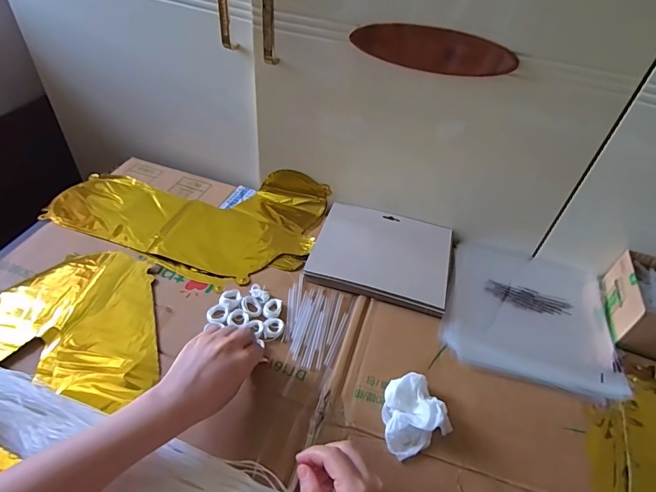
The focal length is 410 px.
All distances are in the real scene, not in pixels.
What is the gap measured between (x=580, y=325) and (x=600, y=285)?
10.1cm

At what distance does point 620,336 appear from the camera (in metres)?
0.539

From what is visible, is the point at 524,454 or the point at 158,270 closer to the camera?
the point at 524,454

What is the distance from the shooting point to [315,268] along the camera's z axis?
0.576 meters

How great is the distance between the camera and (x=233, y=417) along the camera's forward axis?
1.439 ft

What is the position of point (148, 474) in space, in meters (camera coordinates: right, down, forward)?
(-0.156, 0.198, 0.360)

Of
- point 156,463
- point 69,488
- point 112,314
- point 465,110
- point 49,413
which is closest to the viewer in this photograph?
point 69,488

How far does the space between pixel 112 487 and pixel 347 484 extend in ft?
0.654

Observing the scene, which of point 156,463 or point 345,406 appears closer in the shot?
point 156,463

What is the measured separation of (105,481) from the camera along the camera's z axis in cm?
35.0

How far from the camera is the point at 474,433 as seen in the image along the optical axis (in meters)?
0.444

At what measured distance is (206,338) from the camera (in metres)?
0.419

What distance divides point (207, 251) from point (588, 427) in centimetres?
52.2

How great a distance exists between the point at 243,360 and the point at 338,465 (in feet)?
0.437

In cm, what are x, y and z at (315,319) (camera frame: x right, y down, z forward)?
(-1.6, 9.4, 53.0)

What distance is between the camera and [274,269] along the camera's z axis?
59.0cm

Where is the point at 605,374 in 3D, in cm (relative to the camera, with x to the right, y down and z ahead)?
(34.2, 15.8, 51.0)

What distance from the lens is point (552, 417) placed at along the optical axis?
0.469m

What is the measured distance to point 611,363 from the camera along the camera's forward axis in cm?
51.8

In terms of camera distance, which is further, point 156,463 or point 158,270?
point 158,270

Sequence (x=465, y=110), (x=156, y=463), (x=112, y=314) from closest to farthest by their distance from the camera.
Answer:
(x=156, y=463) < (x=112, y=314) < (x=465, y=110)

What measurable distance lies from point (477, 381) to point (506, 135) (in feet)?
1.688

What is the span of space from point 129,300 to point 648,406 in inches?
25.46
